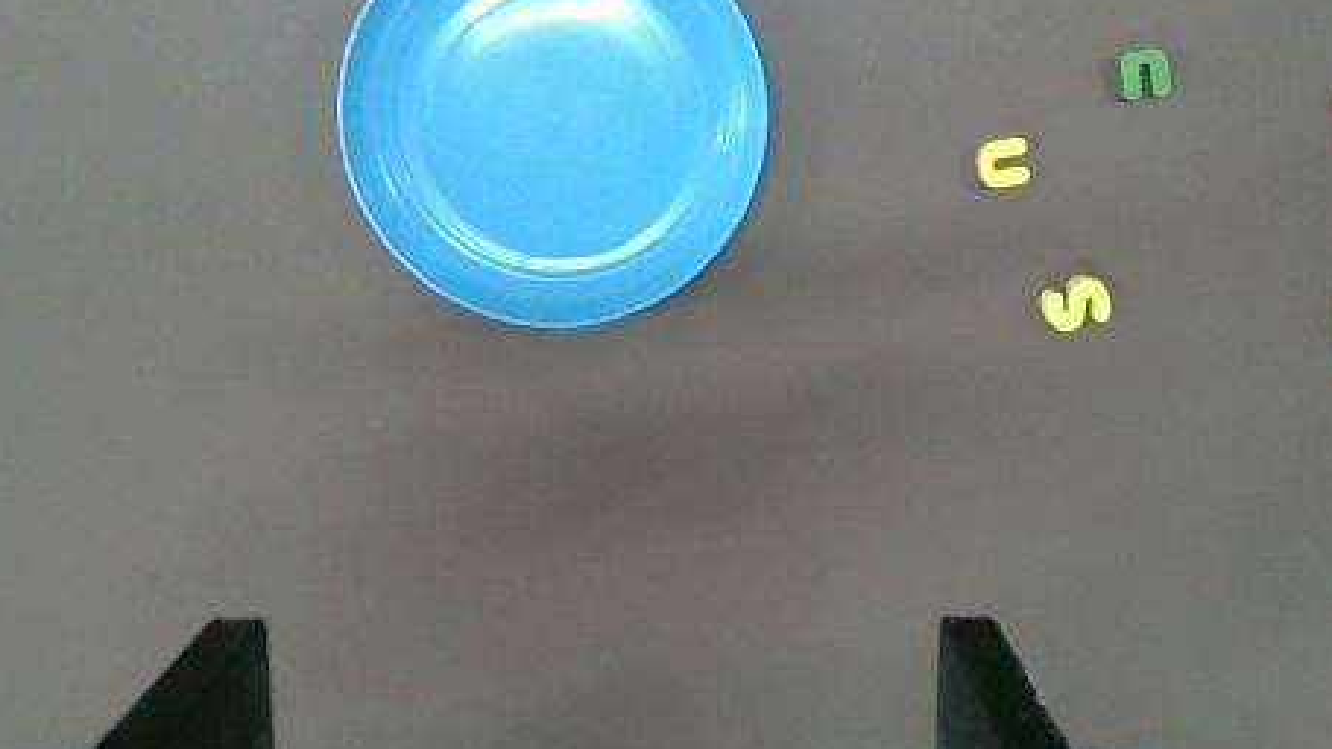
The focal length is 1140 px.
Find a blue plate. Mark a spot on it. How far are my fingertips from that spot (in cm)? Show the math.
Where the fingertips would meet: pixel (608, 643), depth ≈ 16.4 cm
Blue plate: pixel (548, 83), depth ≈ 53.6 cm
Forward = object depth - fingertip depth = 53.6 - 16.4 = 37.2 cm
Right of the fingertips ≈ -5.1 cm
Down from the fingertips ≈ -12.4 cm
Straight-line distance = √(forward² + right² + down²) = √(37.2² + (-5.1)² + (-12.4)²) = 39.5 cm
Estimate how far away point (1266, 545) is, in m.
0.588
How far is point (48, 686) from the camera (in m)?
0.584
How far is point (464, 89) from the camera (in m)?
0.536
